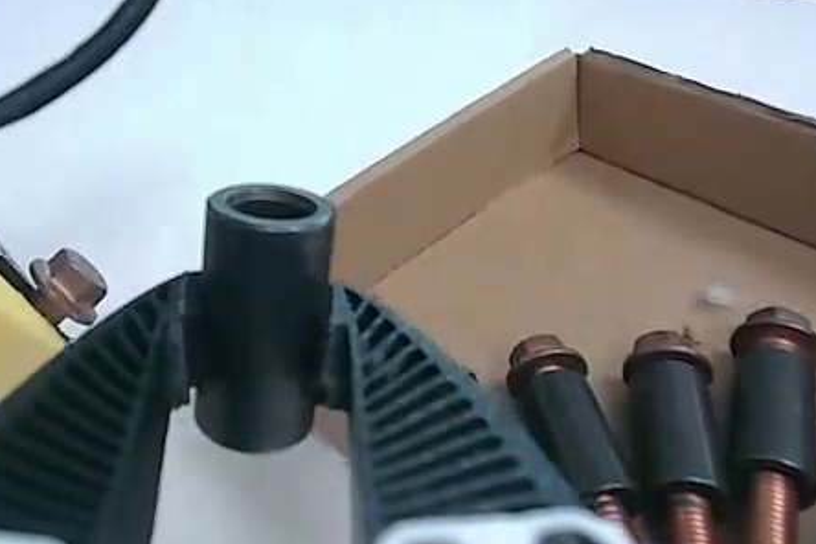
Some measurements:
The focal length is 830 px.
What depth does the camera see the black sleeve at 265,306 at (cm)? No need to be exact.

12

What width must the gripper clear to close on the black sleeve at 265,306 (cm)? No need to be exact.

2

